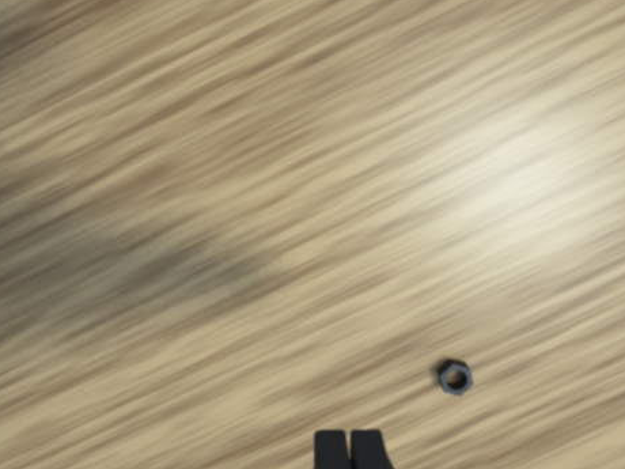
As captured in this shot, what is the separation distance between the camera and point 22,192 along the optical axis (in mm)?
216

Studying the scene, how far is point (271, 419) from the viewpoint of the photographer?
0.779ft

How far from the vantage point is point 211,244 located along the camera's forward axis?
0.22m

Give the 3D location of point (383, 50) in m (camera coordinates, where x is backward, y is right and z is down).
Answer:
(-0.208, 0.028, -0.071)

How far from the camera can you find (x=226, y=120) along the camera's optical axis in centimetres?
21.2

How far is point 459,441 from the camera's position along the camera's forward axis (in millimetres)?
242

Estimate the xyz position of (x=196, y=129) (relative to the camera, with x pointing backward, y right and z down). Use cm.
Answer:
(-21.3, -4.6, -4.1)

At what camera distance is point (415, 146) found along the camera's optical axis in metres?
0.22

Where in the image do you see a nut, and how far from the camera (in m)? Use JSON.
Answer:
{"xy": [458, 385], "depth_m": 0.233}

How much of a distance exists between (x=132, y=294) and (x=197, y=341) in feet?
0.11

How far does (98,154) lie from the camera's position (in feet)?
0.70

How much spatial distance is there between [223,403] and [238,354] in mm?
23

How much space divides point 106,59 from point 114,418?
0.489 ft

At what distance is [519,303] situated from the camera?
230 millimetres
